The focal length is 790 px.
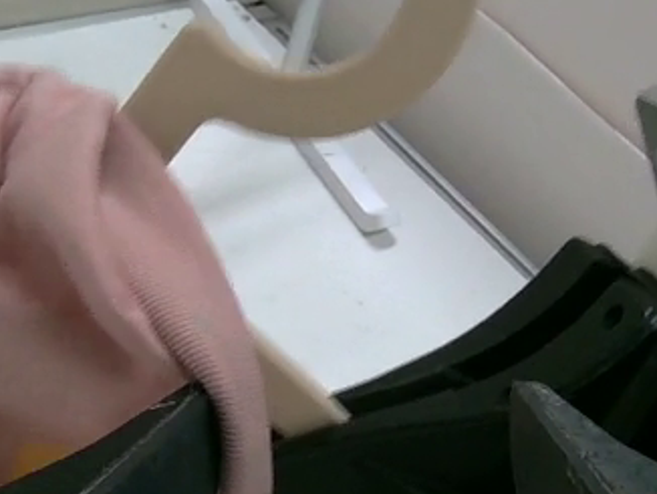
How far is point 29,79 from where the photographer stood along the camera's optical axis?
0.182m

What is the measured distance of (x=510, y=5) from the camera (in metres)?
0.747

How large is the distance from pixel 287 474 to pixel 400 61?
0.113 metres

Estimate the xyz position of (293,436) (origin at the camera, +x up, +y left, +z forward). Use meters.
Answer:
(-0.053, 0.010, 0.219)

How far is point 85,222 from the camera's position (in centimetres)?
15.7

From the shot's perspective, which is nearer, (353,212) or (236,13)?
(353,212)

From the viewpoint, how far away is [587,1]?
69.1 cm

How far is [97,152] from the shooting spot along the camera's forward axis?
16.8cm

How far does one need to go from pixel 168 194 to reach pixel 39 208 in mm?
28

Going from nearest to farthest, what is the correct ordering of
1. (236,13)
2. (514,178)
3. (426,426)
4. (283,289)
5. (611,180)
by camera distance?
(426,426) → (283,289) → (611,180) → (514,178) → (236,13)

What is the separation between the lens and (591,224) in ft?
2.497

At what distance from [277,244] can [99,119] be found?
0.513 m

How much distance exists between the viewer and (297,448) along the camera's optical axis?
0.213 m

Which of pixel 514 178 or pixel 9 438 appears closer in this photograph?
pixel 9 438

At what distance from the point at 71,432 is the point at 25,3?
0.704m

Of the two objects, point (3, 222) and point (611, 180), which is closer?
point (3, 222)

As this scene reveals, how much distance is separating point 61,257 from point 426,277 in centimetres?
57.9

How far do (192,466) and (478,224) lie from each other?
2.367ft

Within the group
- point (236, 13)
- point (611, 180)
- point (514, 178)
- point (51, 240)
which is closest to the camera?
point (51, 240)

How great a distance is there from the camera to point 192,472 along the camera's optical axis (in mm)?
126

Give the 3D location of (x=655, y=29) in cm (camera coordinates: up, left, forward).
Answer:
(18.3, -27.6, 65.7)

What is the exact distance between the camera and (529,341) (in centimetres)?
22.8

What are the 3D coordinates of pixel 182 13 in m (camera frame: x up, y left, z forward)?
(0.244, 0.152, 0.865)
